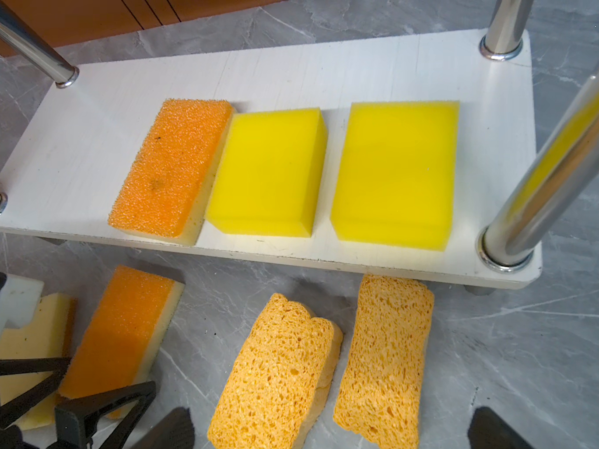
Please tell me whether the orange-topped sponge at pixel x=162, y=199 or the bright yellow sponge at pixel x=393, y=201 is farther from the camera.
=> The orange-topped sponge
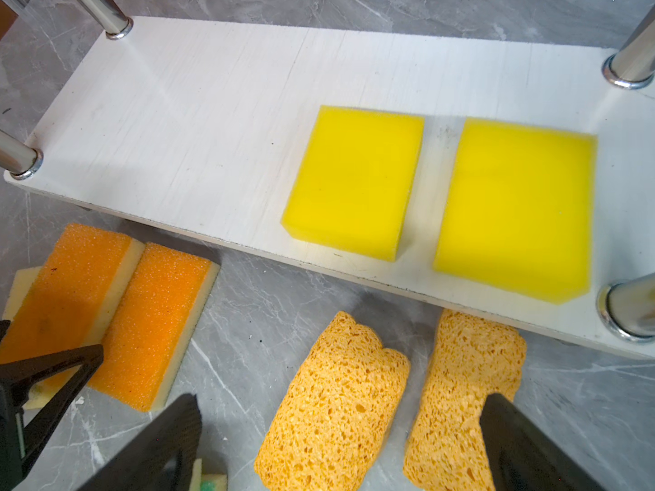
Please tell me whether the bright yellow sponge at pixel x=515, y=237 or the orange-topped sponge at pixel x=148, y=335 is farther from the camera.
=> The orange-topped sponge
